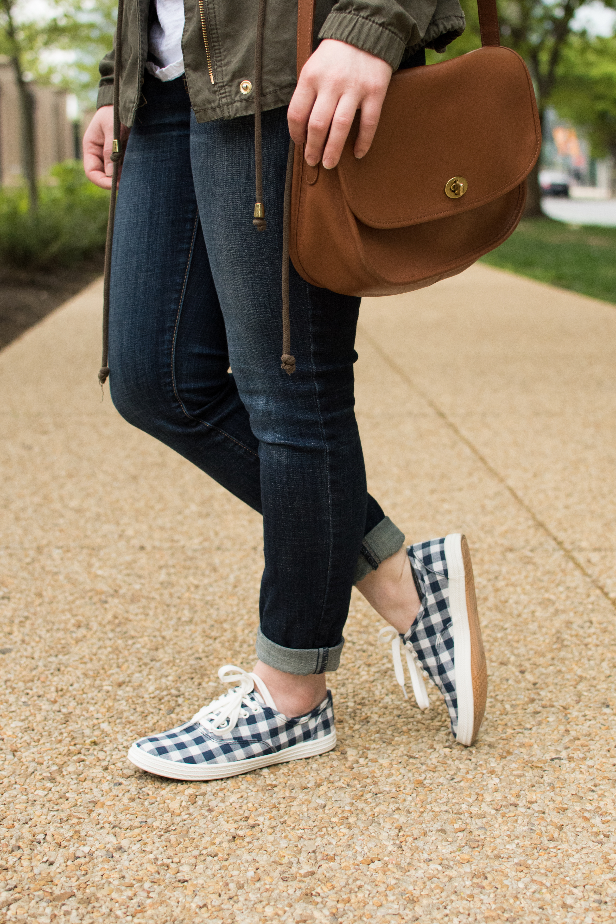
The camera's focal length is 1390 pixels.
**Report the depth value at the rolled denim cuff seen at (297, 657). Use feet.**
That's 6 ft.

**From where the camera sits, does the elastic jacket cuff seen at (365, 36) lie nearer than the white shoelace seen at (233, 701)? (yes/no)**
yes

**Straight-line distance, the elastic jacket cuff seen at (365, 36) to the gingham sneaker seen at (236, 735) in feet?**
Around 3 ft, point to point.

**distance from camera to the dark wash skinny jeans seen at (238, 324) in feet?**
Close to 5 ft.

